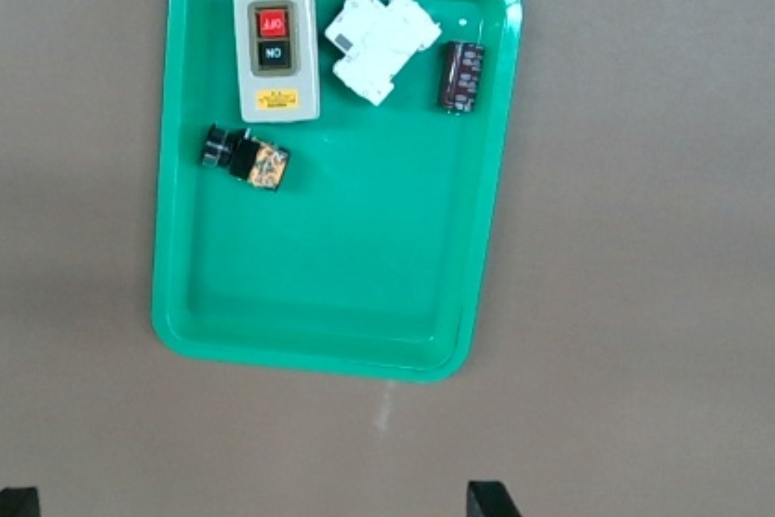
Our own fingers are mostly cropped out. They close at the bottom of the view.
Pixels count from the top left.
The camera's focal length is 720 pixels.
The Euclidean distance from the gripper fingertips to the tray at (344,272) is 44.5 centimeters.
